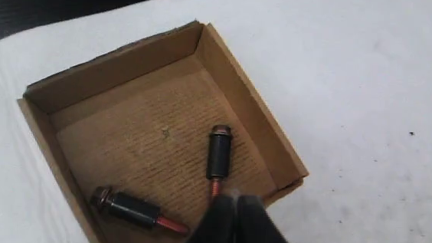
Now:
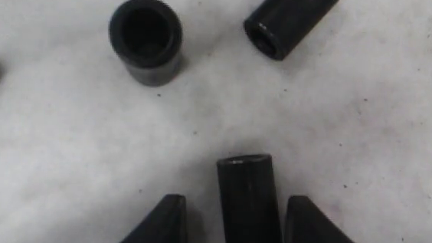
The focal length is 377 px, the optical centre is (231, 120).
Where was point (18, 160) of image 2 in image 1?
out of view
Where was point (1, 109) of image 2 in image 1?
out of view
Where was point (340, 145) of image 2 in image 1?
out of view
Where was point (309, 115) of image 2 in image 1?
out of view
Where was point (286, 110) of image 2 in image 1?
out of view
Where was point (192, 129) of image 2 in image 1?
out of view
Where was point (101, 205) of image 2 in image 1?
out of view
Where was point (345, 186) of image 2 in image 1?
out of view
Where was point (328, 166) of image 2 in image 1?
out of view
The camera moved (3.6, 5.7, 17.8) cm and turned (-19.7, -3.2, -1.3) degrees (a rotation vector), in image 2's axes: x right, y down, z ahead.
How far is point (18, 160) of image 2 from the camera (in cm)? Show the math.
Match in image 1: out of view, so can't triangulate
Estimated depth ≈ 11.7 cm
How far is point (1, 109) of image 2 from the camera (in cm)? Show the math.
Match in image 1: out of view, so can't triangulate
Estimated depth ≈ 11.7 cm
